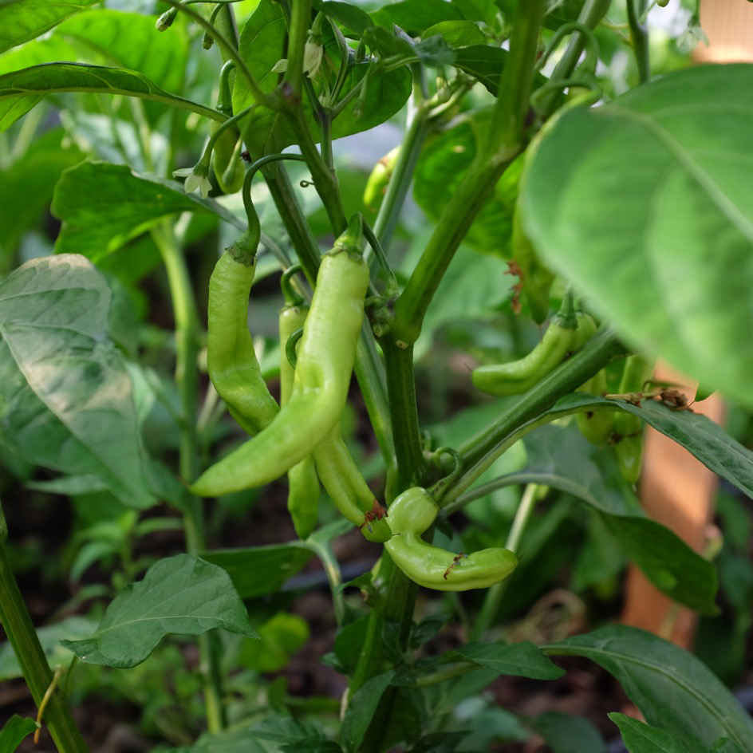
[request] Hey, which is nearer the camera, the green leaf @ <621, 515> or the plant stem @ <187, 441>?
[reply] When the green leaf @ <621, 515> and the plant stem @ <187, 441> are compared by distance to the camera, the closer is the green leaf.
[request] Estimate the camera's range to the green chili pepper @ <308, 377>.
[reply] Looking through the camera, the green chili pepper @ <308, 377> is about 36.3cm away.
